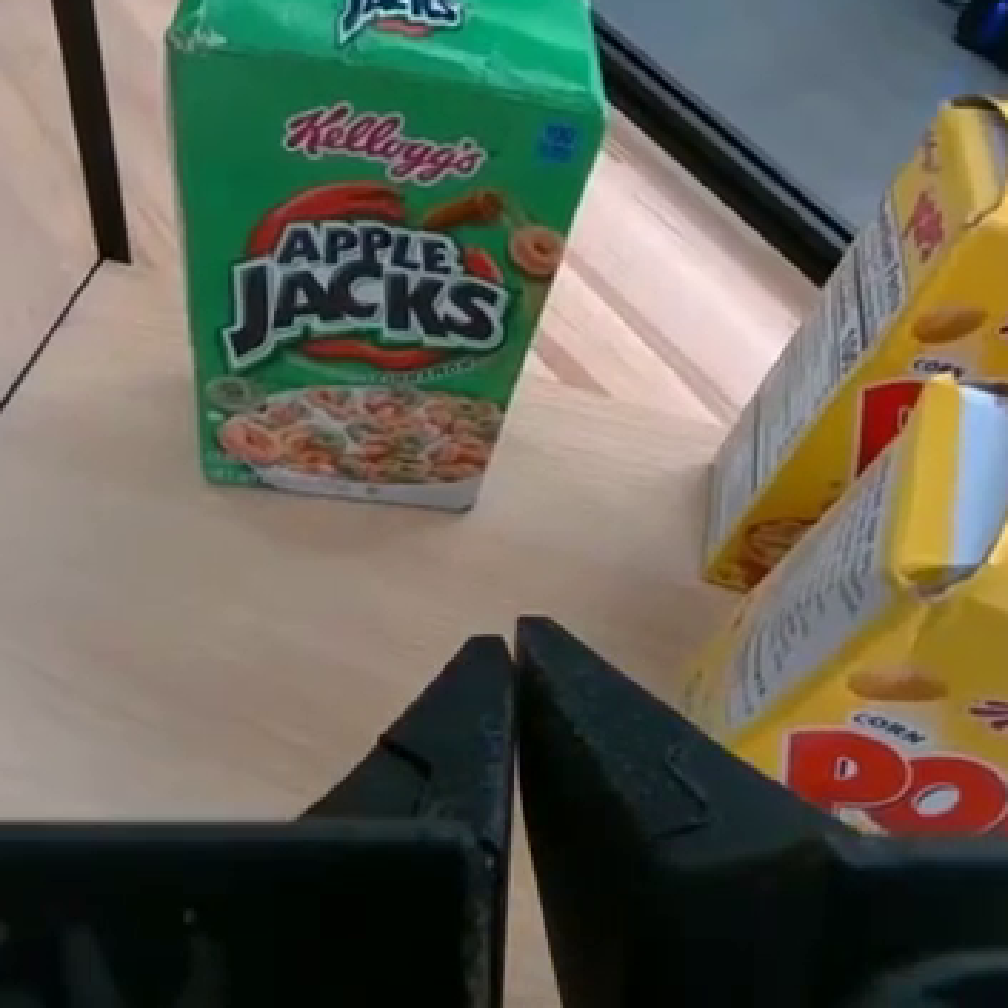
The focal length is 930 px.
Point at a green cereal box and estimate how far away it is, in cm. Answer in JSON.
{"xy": [389, 112], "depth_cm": 15.6}
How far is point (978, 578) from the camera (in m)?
0.103
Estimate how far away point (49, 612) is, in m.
0.216
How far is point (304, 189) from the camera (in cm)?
16.9
